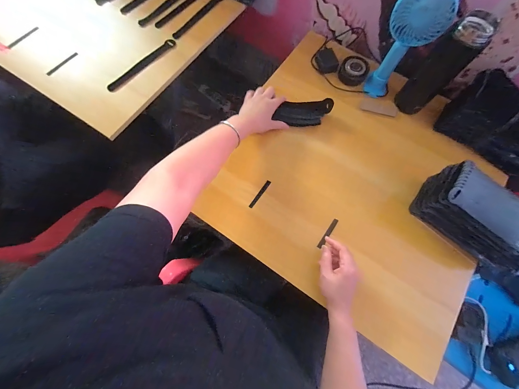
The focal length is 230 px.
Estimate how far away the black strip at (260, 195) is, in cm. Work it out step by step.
Endpoints: (269, 180), (249, 208)
Real size ≈ 7.1 cm
Apparent size = √((269 − 249)² + (208 − 180)²) = 34 px
Depth = focal length × real size / apparent size = 230 × 7.1 / 34 = 48.0 cm
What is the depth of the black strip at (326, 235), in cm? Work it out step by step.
Endpoints: (337, 219), (318, 248)
Real size ≈ 7.0 cm
Apparent size = √((337 − 318)² + (248 − 219)²) = 35 px
Depth = focal length × real size / apparent size = 230 × 7.0 / 35 = 46.0 cm
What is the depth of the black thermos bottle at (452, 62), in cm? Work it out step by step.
Endpoints: (491, 14), (397, 108)
Real size ≈ 26.8 cm
Apparent size = √((491 − 397)² + (108 − 14)²) = 133 px
Depth = focal length × real size / apparent size = 230 × 26.8 / 133 = 46.3 cm
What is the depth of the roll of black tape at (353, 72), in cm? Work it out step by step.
Endpoints: (338, 71), (369, 71)
Real size ≈ 7.8 cm
Apparent size = 369 − 338 = 31 px
Depth = focal length × real size / apparent size = 230 × 7.8 / 31 = 57.9 cm
